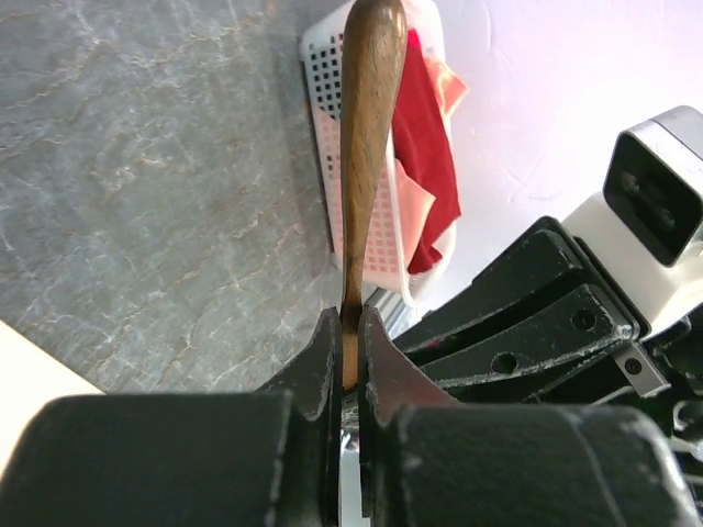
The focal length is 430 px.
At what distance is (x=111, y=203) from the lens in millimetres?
268

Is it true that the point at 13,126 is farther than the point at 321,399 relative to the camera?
Yes

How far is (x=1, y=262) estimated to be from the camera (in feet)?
0.704

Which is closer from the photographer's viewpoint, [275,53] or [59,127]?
[59,127]

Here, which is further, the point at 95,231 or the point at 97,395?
the point at 95,231

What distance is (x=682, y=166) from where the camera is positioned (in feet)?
0.434

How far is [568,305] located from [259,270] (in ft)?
0.987

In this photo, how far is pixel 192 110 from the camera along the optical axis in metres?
0.327

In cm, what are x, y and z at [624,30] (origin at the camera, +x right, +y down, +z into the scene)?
(34.6, -30.5, 55.2)

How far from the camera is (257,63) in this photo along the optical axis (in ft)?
1.301

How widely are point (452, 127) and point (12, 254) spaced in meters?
0.605

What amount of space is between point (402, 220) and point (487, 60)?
34.7 cm

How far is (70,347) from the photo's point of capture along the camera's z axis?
0.246m

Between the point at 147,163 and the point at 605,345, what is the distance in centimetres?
28.8

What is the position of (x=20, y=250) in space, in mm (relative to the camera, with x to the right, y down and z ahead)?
(-176, -8, 222)

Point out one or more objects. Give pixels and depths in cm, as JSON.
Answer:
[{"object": "stick", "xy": [368, 132], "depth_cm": 10.5}]

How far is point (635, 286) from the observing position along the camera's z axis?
158 mm

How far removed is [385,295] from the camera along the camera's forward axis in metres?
0.696
